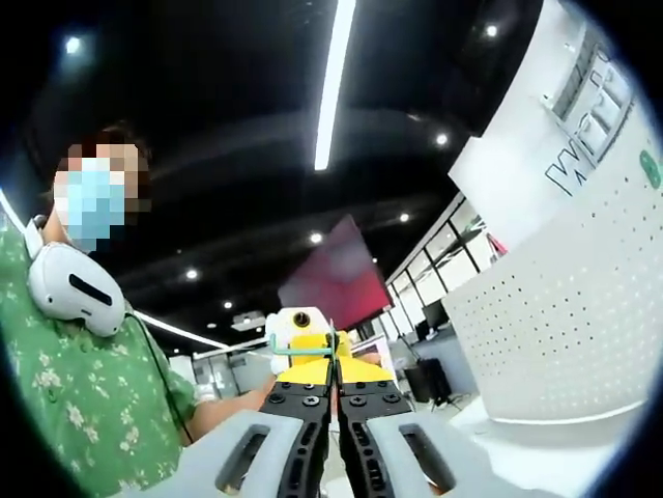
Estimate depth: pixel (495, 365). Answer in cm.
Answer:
32.4 cm
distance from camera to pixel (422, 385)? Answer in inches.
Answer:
83.1 in
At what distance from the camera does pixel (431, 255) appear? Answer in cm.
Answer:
445.7 cm
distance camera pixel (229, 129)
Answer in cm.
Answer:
160.5 cm
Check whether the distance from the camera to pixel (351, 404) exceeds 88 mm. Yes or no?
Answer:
no
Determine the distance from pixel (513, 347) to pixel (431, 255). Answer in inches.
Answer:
178.8 in
